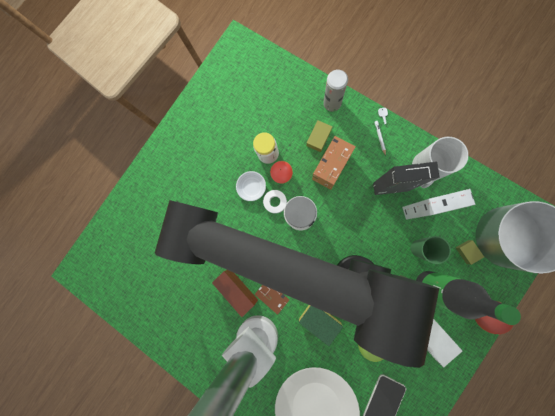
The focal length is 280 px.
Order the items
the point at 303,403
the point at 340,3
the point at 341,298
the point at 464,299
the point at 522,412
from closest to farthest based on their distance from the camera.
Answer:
the point at 341,298 → the point at 464,299 → the point at 303,403 → the point at 522,412 → the point at 340,3

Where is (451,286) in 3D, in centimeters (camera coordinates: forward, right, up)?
(59.4, 37.0, -16.7)

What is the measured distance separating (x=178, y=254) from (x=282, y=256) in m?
0.181

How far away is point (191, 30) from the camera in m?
1.620

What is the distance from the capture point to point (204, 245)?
46.3 centimetres

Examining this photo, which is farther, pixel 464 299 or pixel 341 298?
pixel 464 299

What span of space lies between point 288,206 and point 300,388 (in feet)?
1.641

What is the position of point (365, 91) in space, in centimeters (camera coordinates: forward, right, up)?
(148.6, 46.9, 61.7)

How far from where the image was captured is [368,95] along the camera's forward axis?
1483 mm

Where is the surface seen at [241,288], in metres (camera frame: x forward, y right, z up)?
(0.752, -0.098, -0.217)

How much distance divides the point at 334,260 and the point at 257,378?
0.352m

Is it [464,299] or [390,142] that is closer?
[464,299]

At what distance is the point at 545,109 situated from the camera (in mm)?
1393

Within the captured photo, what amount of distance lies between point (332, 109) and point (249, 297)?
1.916 feet

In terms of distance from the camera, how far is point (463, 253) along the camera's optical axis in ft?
2.440

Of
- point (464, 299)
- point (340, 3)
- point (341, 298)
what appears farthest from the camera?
point (340, 3)

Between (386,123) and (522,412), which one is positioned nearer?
(386,123)

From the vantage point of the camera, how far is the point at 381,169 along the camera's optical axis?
0.806 m

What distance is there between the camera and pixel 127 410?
1.427m

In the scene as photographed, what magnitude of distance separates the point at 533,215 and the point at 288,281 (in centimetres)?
74.6

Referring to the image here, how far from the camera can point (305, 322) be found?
0.745 metres

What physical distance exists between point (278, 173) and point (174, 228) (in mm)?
371

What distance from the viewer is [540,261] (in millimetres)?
714
